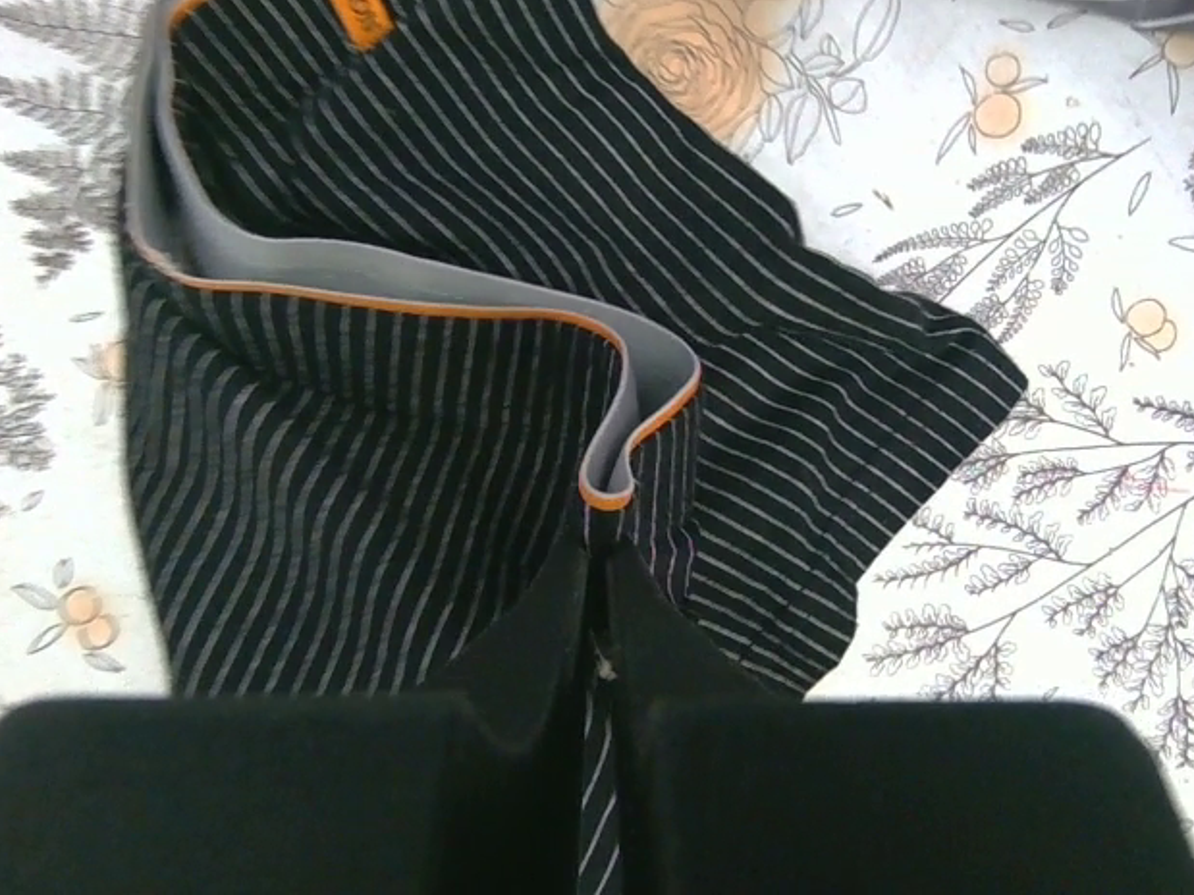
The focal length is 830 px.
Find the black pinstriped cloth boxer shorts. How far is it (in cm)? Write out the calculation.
Location: (498, 336)
Opposite edges: (128, 332), (981, 330)
Size in pixels = sqrt((981 - 128)^2 + (332 - 330)^2) = 853 px
Actual size: about 18.9 cm
Depth = focal length * actual size / size in pixels = 830 * 18.9 / 853 = 18.4 cm
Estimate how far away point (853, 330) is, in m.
0.191
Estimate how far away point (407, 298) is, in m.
0.174
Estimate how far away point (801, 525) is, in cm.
18.8
